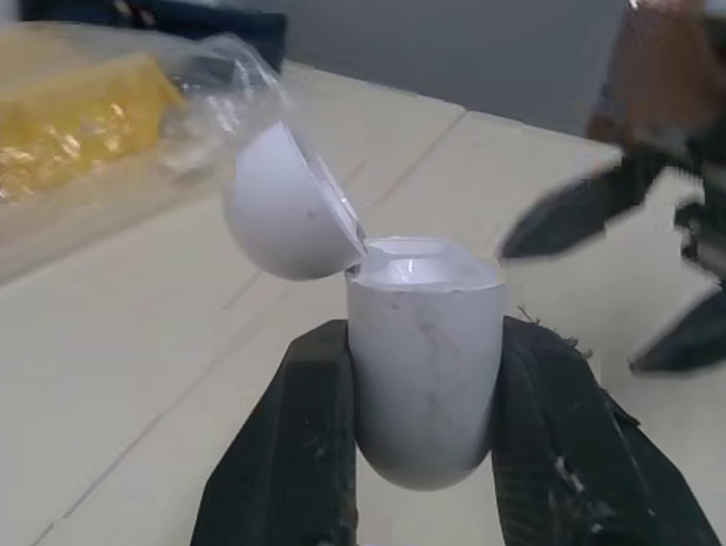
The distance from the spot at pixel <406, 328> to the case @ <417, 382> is 0.7 cm.
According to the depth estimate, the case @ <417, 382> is 7.7 cm from the camera.
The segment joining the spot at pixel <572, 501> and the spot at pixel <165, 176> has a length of 45.3 cm.
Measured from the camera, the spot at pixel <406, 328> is 7.6 cm away.
